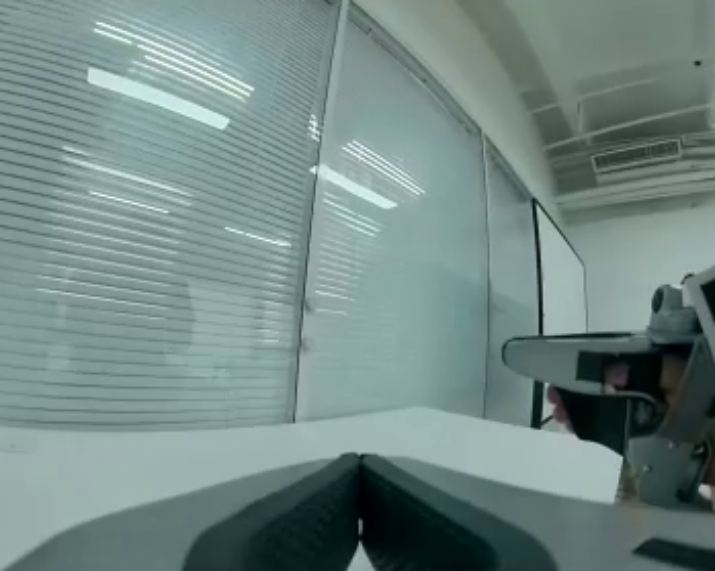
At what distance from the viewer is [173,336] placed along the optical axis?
53.5 centimetres

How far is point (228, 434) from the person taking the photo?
1.697ft

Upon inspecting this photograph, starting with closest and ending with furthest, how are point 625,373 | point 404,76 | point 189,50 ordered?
point 625,373 < point 189,50 < point 404,76

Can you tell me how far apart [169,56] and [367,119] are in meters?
0.64

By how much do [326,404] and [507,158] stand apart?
6.436ft

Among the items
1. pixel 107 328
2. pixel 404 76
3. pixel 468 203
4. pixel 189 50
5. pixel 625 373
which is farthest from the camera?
pixel 468 203

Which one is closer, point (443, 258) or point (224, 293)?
point (224, 293)

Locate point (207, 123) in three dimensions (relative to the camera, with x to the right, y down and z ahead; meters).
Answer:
(-0.335, -0.370, 0.619)

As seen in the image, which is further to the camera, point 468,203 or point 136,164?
point 468,203

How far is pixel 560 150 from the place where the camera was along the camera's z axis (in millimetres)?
2980

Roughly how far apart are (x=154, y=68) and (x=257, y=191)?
37.3 centimetres

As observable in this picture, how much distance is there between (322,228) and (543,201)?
2.64 metres

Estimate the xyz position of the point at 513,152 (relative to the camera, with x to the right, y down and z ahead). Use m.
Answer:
(1.158, -1.003, 2.088)

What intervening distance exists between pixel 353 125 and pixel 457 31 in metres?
1.60

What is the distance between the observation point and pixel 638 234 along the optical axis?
265.2 centimetres

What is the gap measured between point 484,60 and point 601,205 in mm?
2242

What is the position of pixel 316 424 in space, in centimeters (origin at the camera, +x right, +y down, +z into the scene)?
(-9.4, 32.0, 66.4)

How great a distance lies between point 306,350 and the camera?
73.0 cm

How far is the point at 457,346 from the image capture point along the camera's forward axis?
1.24 metres

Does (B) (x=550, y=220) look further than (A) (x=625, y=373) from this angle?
Yes

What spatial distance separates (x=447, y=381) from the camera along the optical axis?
1.16 m

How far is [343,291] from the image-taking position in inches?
33.00

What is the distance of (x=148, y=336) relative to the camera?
0.50 m
